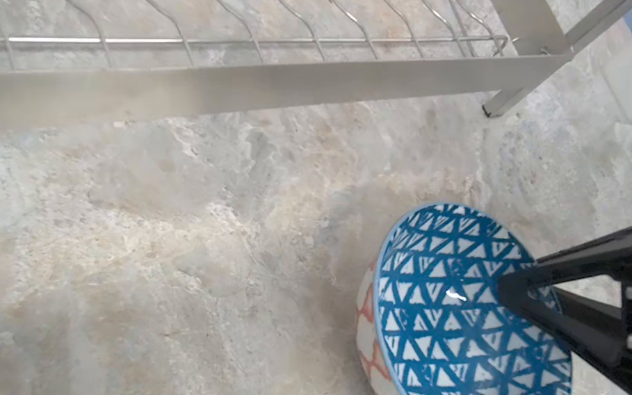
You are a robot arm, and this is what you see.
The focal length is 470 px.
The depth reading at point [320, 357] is 23.6 centimeters.
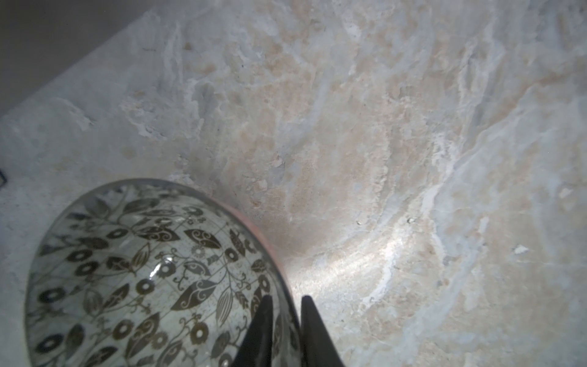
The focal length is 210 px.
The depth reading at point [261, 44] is 12.4 centimeters.
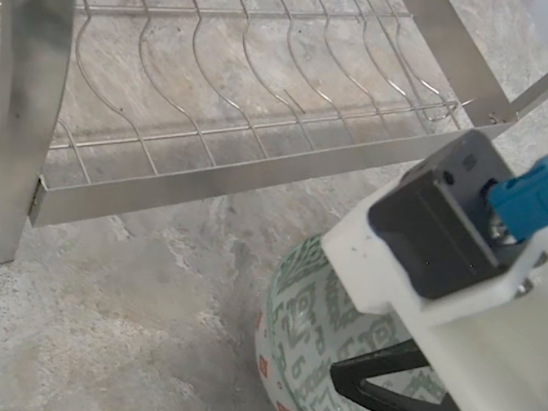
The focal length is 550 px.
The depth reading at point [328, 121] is 44.9 centimeters.
